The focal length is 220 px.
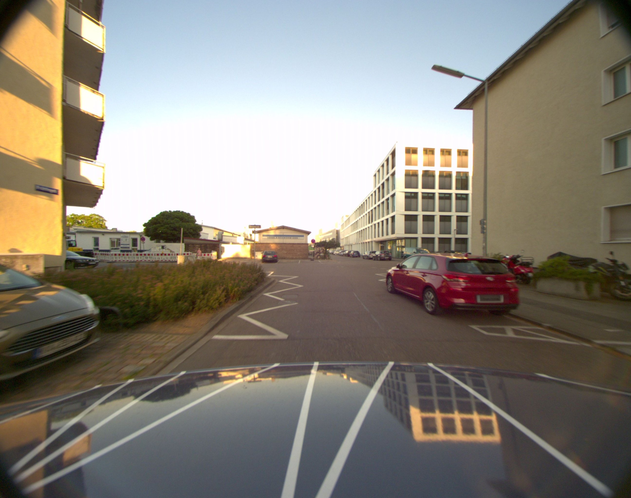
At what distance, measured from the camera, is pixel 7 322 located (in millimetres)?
2413

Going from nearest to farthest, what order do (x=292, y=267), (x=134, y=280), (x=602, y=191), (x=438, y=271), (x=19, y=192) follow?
(x=438, y=271)
(x=134, y=280)
(x=19, y=192)
(x=602, y=191)
(x=292, y=267)

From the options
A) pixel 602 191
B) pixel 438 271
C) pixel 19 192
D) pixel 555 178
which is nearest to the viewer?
pixel 438 271

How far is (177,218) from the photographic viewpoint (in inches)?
1247

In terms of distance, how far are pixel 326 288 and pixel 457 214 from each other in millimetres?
32891

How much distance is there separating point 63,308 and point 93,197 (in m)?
10.2

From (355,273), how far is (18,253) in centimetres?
1475

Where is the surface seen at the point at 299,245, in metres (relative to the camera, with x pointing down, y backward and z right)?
(-0.83, -31.96, -2.52)

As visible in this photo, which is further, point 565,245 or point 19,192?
point 565,245

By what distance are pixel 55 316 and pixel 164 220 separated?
108ft

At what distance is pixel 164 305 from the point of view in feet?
14.3

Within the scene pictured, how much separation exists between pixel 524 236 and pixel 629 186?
13.4ft

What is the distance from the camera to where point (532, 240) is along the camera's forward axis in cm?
1147

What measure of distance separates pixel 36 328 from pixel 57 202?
8104mm

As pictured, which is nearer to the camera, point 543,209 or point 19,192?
point 19,192

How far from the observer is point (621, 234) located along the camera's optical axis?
28.0ft

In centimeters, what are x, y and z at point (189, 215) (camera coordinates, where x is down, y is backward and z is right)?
(-544, -3340, -1918)

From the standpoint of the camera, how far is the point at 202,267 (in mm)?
9477

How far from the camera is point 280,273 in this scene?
14.9 meters

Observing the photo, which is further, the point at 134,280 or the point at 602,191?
the point at 602,191

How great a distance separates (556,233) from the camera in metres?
10.4

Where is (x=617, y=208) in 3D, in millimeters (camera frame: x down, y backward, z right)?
(-1650, -8437, 11462)

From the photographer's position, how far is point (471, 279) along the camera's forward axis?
4.74m
